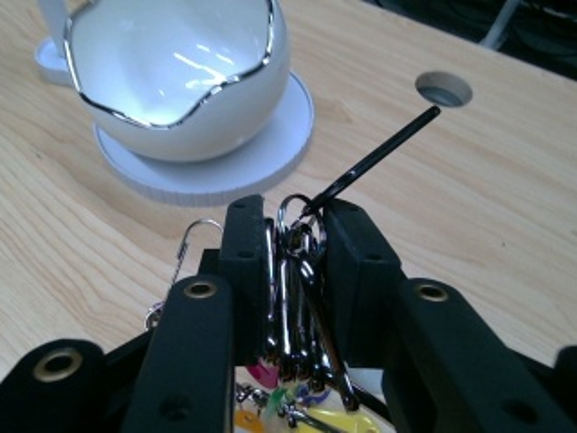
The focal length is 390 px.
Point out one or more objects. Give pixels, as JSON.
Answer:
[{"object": "white egg-shaped bowl", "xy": [177, 73]}, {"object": "thin black rod", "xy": [375, 159]}]

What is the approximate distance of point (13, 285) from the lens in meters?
0.23

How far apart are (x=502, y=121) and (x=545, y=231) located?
107 millimetres

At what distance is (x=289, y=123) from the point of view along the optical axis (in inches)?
11.76

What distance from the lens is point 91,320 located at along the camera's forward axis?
0.714ft

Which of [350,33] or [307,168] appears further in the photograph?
[350,33]

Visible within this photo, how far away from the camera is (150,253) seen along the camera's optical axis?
0.24 meters

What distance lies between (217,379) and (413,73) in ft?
1.22

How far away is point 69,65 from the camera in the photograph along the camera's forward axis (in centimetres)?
22.1

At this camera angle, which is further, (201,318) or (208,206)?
(208,206)

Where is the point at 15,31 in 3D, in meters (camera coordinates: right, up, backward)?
(-0.268, 0.182, -0.364)

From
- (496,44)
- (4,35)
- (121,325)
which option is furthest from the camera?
(496,44)

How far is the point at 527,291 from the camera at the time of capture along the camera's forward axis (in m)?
0.25

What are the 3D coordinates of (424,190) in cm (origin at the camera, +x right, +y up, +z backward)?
(9.7, 1.9, -29.0)

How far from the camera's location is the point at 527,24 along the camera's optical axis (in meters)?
1.61

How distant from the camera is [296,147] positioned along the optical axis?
0.29m

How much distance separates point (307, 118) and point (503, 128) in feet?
0.54

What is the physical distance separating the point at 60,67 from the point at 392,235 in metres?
0.30
